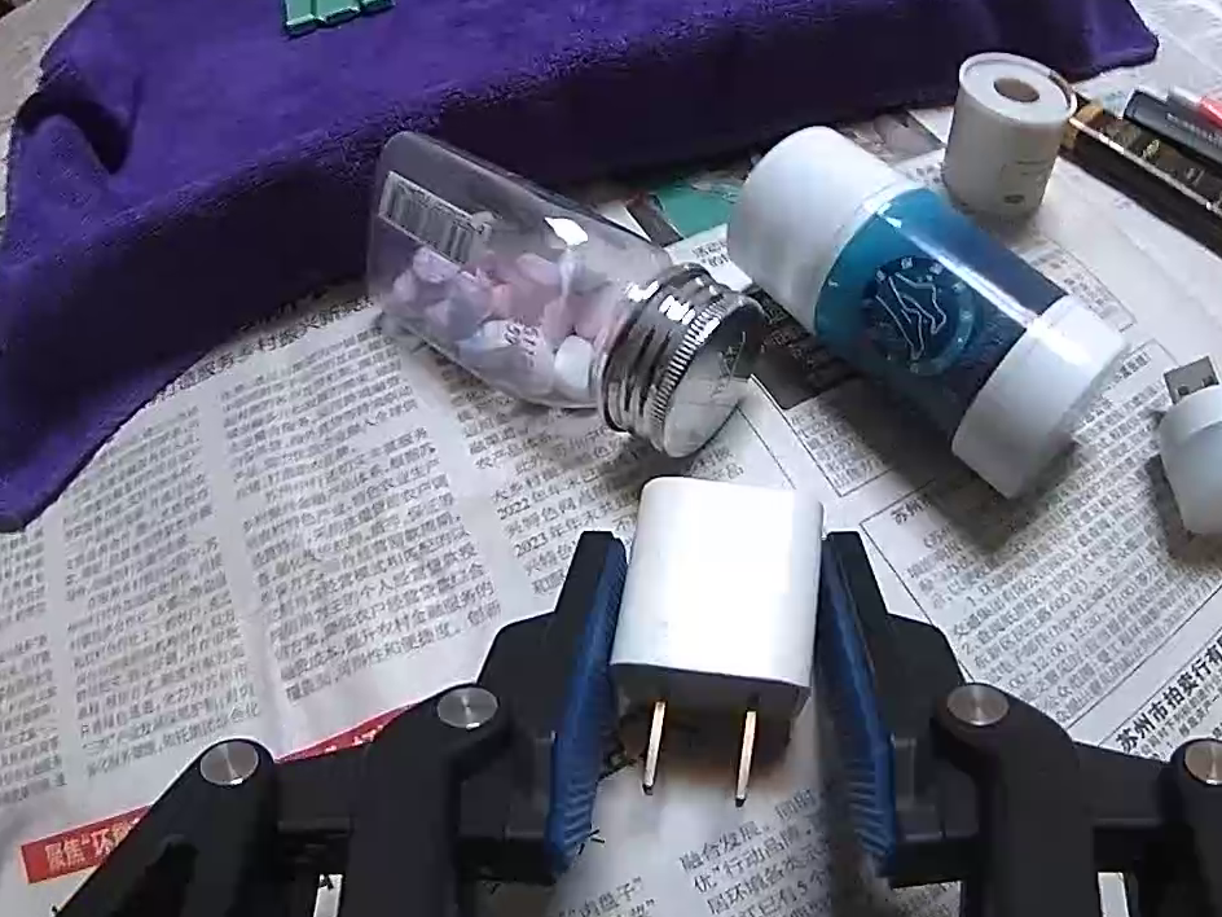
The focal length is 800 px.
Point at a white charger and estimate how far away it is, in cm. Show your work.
Position in the image: (719, 596)
Opposite edges: (617, 628), (812, 653)
Span in the image = √((812 − 617)² + (653 − 628)²) = 197 px
Real span ≈ 2.5 cm
Depth = focal length × real span / span in the image = 800 × 2.5 / 197 = 10.2 cm
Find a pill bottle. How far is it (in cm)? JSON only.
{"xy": [504, 275], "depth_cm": 13.5}
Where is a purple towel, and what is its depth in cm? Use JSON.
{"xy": [194, 157], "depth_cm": 20.1}
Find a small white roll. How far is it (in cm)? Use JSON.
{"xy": [1014, 110], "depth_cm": 16.8}
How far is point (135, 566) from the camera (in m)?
0.125
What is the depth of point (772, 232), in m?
0.146
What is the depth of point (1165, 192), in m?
0.189
